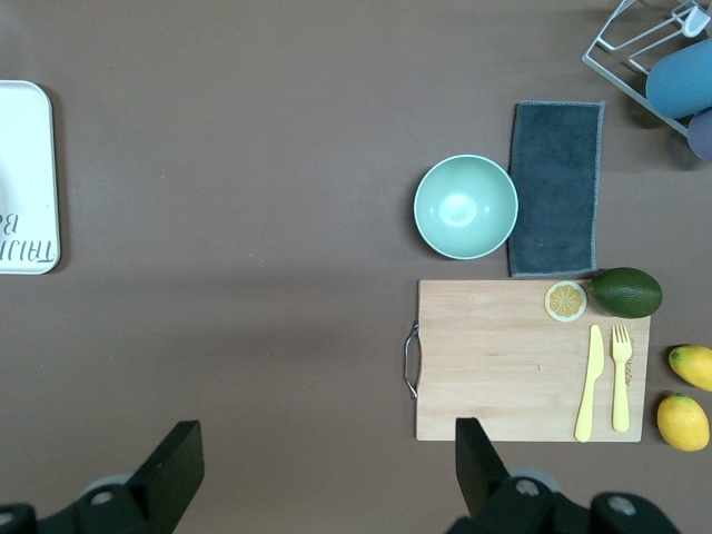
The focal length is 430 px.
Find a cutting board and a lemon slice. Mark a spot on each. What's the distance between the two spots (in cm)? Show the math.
Cutting board: pixel (501, 364), depth ≈ 61.3 cm
Lemon slice: pixel (564, 300), depth ≈ 60.1 cm
Difference across the image ≈ 12.5 cm
Depth difference = 61.3 − 60.1 = 1.2 cm
Distance = √(difference across the image² + depth difference²) = √(12.5² + 1.2²) = 12.6 cm
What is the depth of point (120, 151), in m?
0.598
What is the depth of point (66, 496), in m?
0.655
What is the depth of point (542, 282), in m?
0.601
